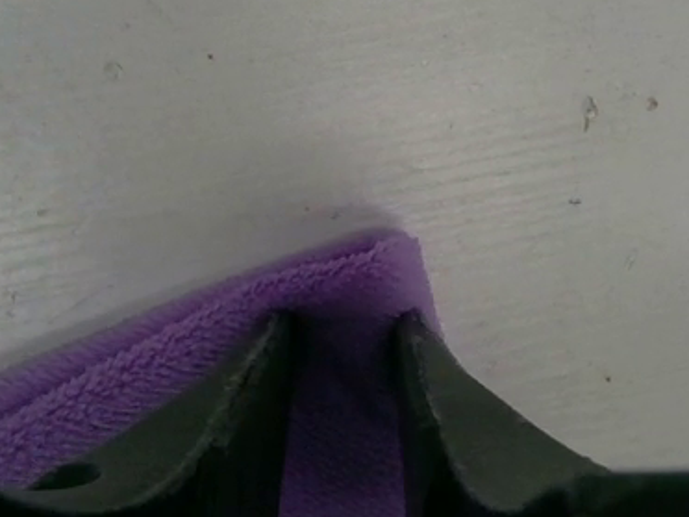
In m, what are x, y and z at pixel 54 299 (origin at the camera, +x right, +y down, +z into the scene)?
(-0.057, 0.008, 0.147)

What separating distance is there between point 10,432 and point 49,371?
0.57 inches

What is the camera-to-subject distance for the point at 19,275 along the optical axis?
0.472ft

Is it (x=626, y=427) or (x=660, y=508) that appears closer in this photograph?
(x=660, y=508)

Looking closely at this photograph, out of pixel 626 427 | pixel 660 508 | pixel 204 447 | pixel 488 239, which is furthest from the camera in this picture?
pixel 626 427

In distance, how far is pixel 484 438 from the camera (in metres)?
0.084

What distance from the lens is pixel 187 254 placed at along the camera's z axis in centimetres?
14.8

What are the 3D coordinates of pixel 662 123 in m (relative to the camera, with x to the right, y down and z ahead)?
(0.071, -0.030, 0.155)

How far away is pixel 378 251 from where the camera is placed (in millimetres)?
150

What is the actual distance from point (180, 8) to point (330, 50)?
29 mm

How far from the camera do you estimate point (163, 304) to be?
0.151m

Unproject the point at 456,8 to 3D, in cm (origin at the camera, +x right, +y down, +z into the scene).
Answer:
(2.2, -4.9, 13.8)

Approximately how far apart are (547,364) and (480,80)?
0.071 m

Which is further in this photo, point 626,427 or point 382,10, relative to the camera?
point 626,427

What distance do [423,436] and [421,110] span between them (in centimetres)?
7.7

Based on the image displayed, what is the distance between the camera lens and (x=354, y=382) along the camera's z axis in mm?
158

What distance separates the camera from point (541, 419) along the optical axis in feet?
0.586

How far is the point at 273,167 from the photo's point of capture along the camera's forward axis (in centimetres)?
14.4

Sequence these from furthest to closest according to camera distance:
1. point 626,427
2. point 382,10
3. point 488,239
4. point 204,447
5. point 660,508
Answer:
1. point 626,427
2. point 488,239
3. point 382,10
4. point 204,447
5. point 660,508

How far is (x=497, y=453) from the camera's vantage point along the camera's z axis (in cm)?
7.9

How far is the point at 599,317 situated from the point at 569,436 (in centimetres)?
3.3

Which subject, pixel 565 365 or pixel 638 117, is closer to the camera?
pixel 638 117

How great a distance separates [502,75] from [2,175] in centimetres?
9.9
